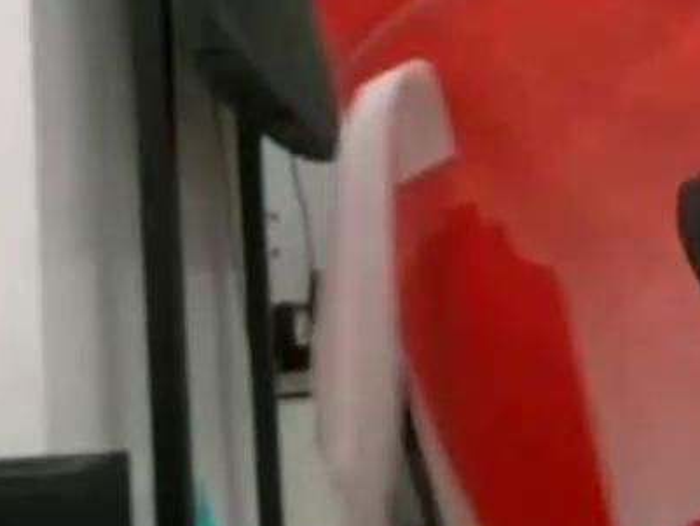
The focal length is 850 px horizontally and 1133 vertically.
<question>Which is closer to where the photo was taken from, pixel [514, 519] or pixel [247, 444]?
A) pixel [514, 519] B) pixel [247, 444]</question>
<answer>A)</answer>
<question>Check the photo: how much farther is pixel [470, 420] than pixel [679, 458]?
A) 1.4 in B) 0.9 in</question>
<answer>A)</answer>
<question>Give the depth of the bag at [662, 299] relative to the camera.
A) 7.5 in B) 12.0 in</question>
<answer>A)</answer>
